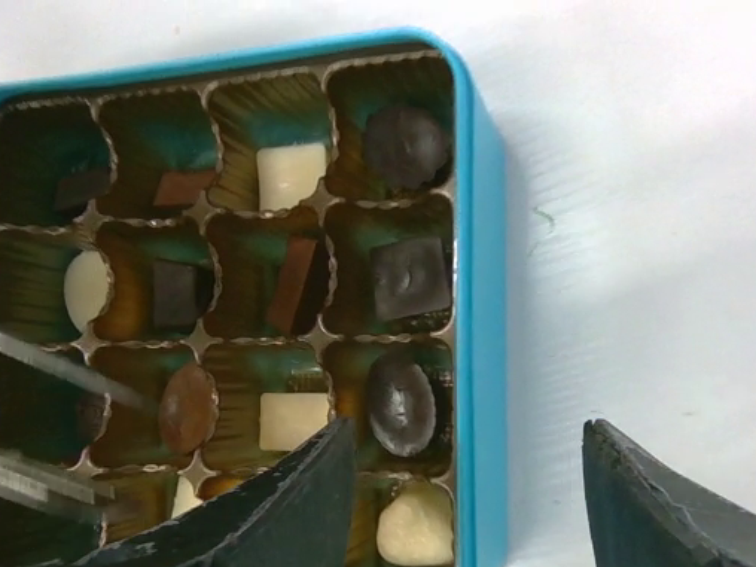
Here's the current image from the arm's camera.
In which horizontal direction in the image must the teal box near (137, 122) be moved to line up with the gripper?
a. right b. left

a.

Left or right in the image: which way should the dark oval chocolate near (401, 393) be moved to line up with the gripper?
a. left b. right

b.

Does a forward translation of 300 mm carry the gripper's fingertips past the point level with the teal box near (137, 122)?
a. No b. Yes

b.

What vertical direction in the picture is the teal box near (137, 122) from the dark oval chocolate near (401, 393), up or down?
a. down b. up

b.

